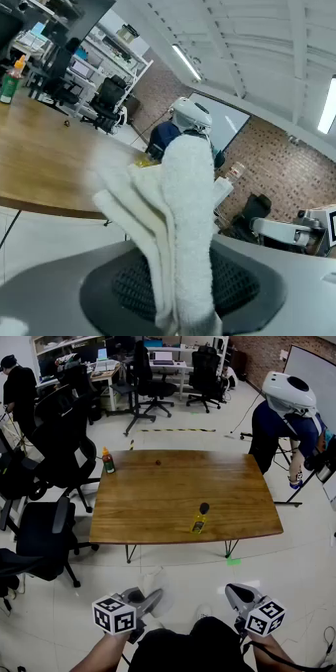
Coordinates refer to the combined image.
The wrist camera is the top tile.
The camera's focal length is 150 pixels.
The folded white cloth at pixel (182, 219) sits 9.0 cm from the camera.
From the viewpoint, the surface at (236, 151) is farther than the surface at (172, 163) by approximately 303.5 cm.
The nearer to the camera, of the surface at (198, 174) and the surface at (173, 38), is the surface at (198, 174).
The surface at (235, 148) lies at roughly 315.8 cm from the camera.
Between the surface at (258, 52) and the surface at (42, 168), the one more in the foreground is the surface at (42, 168).
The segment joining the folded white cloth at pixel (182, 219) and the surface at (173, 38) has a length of 457.4 cm.
